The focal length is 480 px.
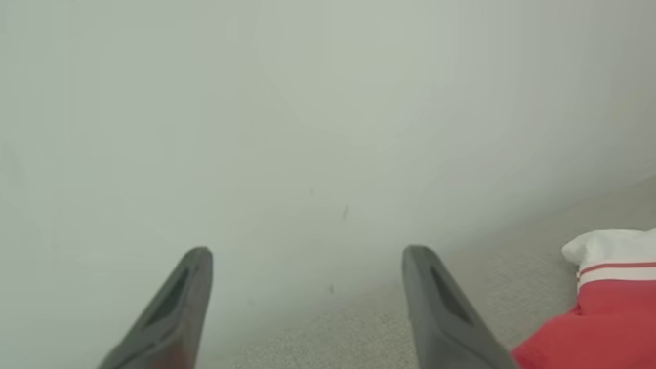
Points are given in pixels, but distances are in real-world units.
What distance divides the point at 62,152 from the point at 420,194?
1.189 ft

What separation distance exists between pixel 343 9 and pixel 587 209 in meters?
0.30

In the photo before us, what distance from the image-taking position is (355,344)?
1.064 ft

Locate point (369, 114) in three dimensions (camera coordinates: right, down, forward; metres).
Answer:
(0.041, -0.068, 0.489)

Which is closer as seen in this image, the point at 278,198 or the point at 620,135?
the point at 278,198

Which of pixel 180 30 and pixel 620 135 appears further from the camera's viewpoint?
pixel 620 135

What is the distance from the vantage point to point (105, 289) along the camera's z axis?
41.9cm

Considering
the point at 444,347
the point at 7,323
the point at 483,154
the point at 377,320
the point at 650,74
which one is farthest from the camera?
the point at 650,74

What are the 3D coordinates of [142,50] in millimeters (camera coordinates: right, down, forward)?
(-147, -106, 383)

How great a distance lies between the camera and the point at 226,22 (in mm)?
406

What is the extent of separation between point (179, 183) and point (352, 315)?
0.20 metres

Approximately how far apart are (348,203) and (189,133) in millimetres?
181

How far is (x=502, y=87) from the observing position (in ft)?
1.81

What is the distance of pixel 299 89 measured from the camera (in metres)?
0.45

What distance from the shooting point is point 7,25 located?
340mm

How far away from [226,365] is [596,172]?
1.885ft

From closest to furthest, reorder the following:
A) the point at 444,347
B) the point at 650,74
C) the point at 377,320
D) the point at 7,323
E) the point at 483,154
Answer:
the point at 444,347, the point at 377,320, the point at 7,323, the point at 483,154, the point at 650,74

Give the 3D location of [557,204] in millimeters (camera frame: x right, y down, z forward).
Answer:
(307, 28, 650)

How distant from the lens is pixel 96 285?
415 millimetres

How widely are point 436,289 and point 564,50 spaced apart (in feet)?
1.84

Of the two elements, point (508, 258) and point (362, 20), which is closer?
point (508, 258)

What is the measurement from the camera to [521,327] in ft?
1.04

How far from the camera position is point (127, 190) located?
1.331 ft
